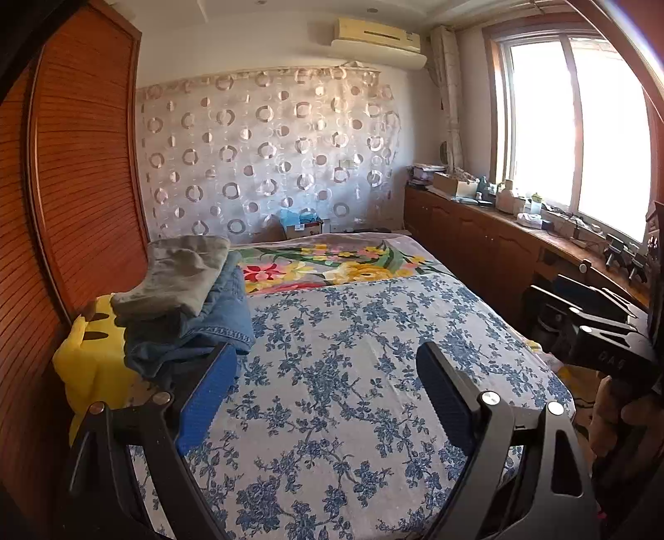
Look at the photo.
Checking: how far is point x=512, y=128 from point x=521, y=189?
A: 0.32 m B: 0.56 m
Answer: B
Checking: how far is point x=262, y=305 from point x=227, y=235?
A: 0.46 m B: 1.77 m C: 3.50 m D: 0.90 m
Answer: B
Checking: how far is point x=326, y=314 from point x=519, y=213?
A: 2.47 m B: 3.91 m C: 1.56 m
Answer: C
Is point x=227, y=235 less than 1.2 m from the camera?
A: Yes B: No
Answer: B
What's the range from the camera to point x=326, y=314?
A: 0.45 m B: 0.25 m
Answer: A
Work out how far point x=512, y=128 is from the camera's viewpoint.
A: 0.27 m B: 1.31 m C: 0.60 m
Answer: B
